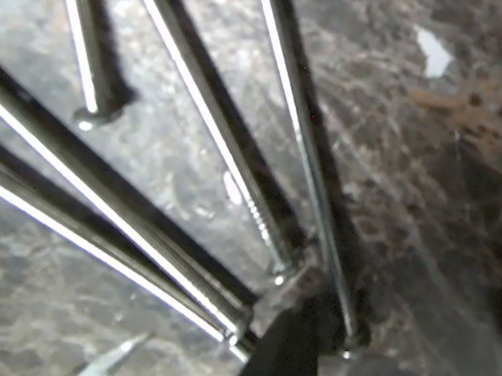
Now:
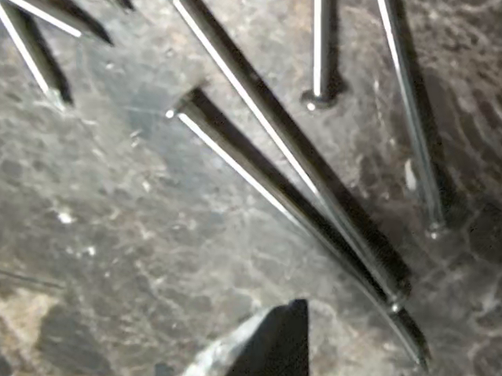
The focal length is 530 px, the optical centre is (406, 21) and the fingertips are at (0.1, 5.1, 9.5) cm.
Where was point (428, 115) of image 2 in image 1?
[236, 117]
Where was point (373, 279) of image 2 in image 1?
[207, 310]
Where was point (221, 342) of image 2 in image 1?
out of view
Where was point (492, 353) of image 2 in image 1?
[365, 372]
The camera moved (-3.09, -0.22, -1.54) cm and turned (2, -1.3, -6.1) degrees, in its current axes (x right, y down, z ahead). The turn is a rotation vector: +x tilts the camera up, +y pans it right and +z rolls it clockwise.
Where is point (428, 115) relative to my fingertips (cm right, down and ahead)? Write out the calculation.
In image 1: (236, 117)
Lens distortion: small
With the camera's turn undone = (236, 117) rotated by (-2, 1.3, 6.1) degrees = (238, 117)
Shift in x = 238 − 428 = -190 px
Pixels from centre = 238 − 406 = -168 px
Depth = (focal length × move right − pixels from centre × move ahead) / shift = (530 × (-3.09) − (-168) × (-1.54)) / (-190) = (-1637.7 − 258.72) / (-190) = -1896.42 / (-190) = 10.0 cm
Right of the camera = (x − centre x) × depth / focal length = (428 − 406) × 10.0 / 530 = 0.4 cm
Down from the camera = (y − centre y) × depth / focal length = (115 − 21) × 10.0 / 530 = 1.8 cm
From the fingertips = (right, down, depth) − fingertips = (0.4, 1.8, 10.0) − (0.1, 5.1, 9.5) = (0.3, -3.3, 0.5) cm
Is that point where the fingertips would close? no
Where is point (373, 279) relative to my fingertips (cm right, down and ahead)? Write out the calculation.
In image 1: (207, 310)
Lens distortion: small
With the camera's turn undone = (207, 310) rotated by (-2, 1.3, 6.1) degrees = (186, 309)
Shift in x = 186 − 373 = -187 px
Pixels from centre = 186 − 406 = -220 px
Depth = (focal length × move right − pixels from centre × move ahead) / shift = (530 × (-3.09) − (-220) × (-1.54)) / (-187) = (-1637.7 − 338.8) / (-187) = -1976.5 / (-187) = 10.6 cm
Right of the camera ≈ -0.7 cm
Down from the camera ≈ 4.8 cm
From the fingertips = (right, down, depth) − fingertips = (-0.7, 4.8, 10.6) − (0.1, 5.1, 9.5) = (-0.8, -0.3, 1.1) cm
Is that point where the fingertips would close? maybe
